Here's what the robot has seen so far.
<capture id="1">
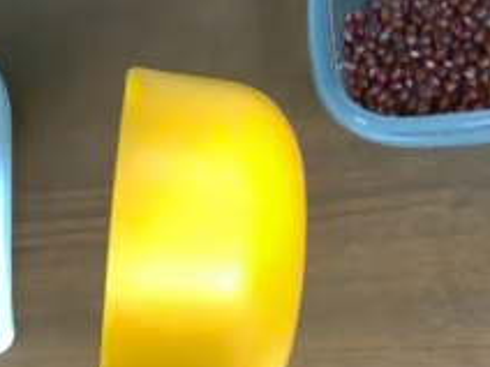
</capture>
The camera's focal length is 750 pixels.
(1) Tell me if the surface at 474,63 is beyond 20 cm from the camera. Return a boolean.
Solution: True
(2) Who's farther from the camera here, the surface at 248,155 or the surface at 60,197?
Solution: The surface at 60,197.
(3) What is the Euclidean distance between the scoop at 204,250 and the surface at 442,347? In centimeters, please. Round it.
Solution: About 32 cm.
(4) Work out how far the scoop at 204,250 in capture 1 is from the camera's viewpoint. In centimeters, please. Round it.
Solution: About 10 cm.
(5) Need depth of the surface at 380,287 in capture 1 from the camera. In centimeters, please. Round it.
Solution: About 41 cm.
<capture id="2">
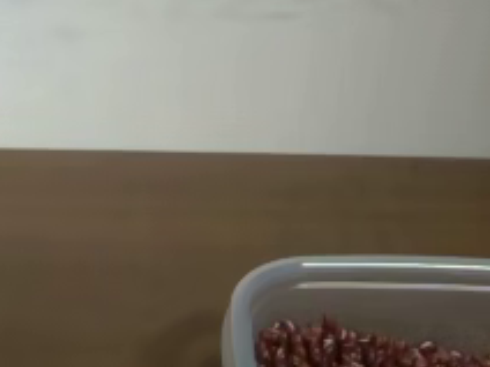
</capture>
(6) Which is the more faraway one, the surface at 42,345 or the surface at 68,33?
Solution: The surface at 68,33.
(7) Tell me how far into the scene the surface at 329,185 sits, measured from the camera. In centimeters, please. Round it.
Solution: About 59 cm.
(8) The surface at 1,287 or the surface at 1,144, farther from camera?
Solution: The surface at 1,144.
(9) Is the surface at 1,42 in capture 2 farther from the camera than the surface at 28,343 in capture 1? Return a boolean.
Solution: True
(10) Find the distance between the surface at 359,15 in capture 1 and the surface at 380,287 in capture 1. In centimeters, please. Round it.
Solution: About 14 cm.
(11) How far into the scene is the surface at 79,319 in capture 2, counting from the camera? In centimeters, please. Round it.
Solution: About 41 cm.
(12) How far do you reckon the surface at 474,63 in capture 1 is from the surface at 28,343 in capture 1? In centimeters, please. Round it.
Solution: About 29 cm.
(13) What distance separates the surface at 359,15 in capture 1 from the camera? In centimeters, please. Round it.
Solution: About 41 cm.
